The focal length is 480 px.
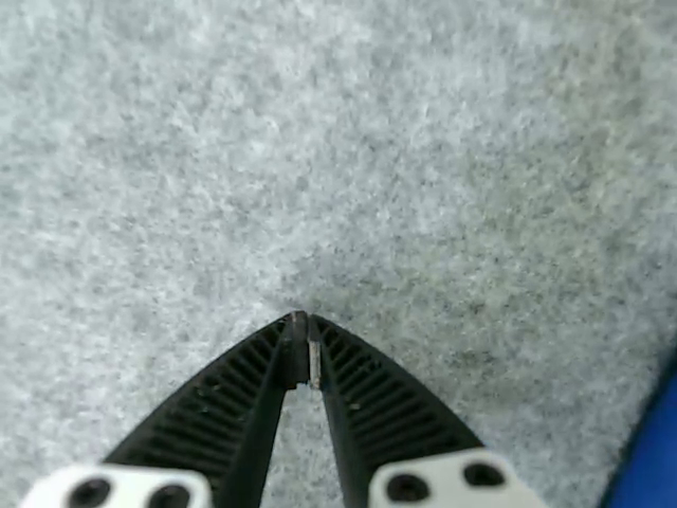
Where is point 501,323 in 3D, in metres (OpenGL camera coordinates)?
(0.045, -0.019, -0.123)

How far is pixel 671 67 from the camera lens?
0.115 meters

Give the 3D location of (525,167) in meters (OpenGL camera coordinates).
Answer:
(0.049, 0.020, -0.119)

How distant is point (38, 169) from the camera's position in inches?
4.60

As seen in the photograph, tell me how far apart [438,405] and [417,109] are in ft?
0.219

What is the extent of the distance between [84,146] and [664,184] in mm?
142

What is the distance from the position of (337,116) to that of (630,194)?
7.5cm

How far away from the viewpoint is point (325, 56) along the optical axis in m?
0.112

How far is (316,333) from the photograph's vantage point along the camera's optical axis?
11.5 centimetres

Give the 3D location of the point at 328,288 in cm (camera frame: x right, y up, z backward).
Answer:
(0.1, -1.0, -12.1)

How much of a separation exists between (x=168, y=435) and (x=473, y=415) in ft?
0.258

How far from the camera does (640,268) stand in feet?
0.403

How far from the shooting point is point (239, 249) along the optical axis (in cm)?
11.9

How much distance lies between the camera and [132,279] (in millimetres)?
120

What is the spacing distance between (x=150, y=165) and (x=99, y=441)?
7.5cm

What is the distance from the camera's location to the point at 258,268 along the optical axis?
0.119 meters

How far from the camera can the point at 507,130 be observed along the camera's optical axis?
0.117 m
